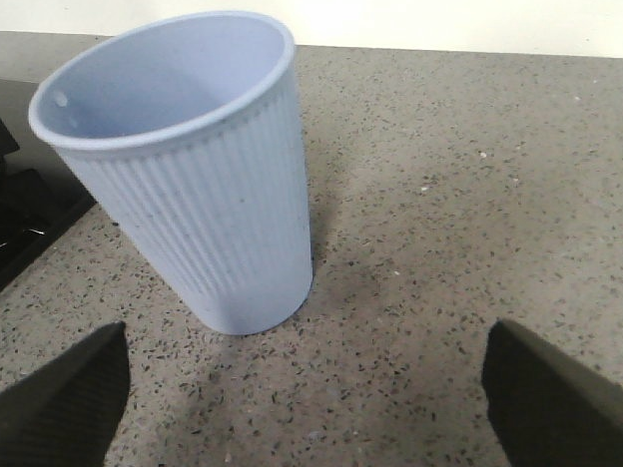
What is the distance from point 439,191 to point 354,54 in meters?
0.17

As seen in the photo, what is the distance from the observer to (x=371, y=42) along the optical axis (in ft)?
1.23

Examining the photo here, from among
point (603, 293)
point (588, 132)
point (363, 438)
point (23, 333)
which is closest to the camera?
point (363, 438)

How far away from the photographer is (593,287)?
7.65 inches

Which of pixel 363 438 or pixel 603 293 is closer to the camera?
pixel 363 438

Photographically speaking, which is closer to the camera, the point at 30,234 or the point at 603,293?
the point at 603,293

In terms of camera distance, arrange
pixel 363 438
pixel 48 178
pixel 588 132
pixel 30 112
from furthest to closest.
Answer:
pixel 48 178, pixel 588 132, pixel 363 438, pixel 30 112

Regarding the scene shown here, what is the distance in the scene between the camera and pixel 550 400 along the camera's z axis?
3.28 inches

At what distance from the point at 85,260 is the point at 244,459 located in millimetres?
144

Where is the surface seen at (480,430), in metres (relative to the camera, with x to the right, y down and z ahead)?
(0.056, 0.065, 0.163)

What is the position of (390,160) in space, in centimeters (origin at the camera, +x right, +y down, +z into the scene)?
(4.5, -4.1, 27.4)

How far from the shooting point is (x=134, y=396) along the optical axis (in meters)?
0.20

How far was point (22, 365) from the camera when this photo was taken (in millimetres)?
216

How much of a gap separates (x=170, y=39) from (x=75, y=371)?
137 millimetres

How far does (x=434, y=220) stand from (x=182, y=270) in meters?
0.12

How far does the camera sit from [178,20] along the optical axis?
179mm

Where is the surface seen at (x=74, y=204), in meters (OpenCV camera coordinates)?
(-0.137, -0.017, 0.284)

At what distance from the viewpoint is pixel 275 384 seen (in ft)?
0.61

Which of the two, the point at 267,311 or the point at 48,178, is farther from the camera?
the point at 48,178

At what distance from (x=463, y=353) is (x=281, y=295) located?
0.07m

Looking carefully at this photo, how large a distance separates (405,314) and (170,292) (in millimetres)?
109

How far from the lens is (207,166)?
5.17 inches

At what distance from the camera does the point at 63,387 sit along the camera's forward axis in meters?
0.08
